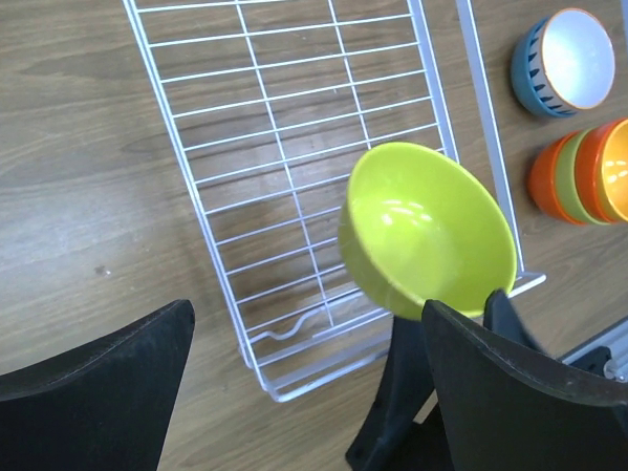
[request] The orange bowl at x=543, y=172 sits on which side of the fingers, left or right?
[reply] right
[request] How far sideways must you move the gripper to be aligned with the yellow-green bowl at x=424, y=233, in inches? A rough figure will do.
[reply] right 3
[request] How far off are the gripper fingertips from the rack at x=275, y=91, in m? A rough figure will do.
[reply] 0.30
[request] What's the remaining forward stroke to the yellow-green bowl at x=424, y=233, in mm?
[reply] 108
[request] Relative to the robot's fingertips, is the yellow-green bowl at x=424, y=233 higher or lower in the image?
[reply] higher
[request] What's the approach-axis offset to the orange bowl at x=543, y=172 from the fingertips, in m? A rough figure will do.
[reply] 0.30
